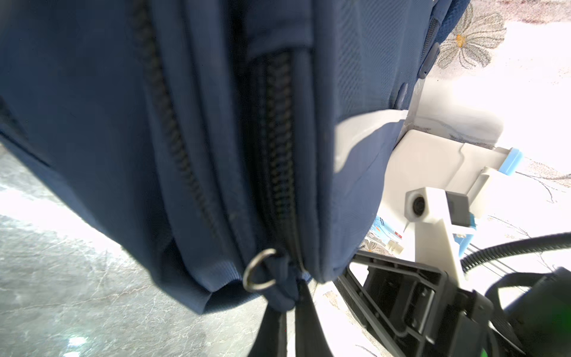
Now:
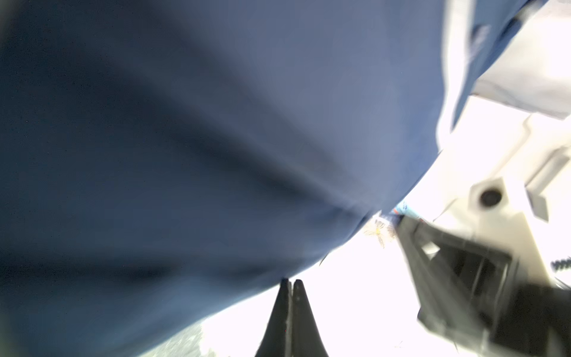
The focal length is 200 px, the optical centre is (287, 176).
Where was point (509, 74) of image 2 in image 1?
[446, 113]
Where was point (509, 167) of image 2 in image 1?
[450, 186]
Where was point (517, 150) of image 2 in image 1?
[454, 171]
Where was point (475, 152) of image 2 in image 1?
[425, 174]
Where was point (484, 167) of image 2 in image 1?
[433, 185]
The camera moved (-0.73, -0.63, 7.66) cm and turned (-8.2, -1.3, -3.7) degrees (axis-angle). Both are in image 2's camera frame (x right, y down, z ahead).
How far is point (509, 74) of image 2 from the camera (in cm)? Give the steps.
Match in image 1: (446, 113)
Lens distortion: small, but non-square pixels can throw off triangulation
Depth by eye: about 34.8 cm
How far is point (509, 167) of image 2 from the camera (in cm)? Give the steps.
Match in image 1: (450, 186)
Lens distortion: small
With the camera's turn undone = (450, 186) rotated by (8.2, 1.3, 3.7) degrees = (457, 168)
Shift in x = 457 - 509 = -52 px
Pixels from centre = 457 - 287 = 170 px
Depth = (focal length * move right - pixels from centre * move ahead) / shift = (200 * (-0.73) - 170 * 7.66) / (-52) = (-146 - 1302.2) / (-52) = -1448.2 / (-52) = 27.9 cm
